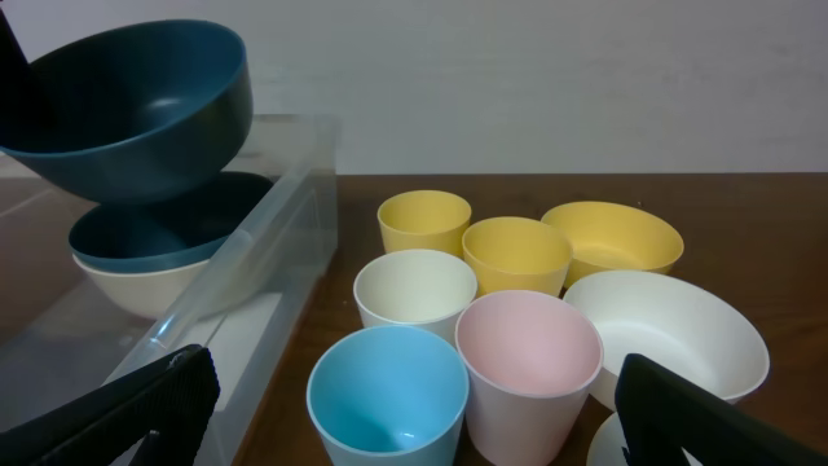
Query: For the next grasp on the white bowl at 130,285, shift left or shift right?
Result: left
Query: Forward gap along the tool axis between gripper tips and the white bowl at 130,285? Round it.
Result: 19 centimeters
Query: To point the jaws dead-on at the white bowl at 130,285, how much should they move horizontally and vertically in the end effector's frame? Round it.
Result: 21 centimeters left; 9 centimeters down
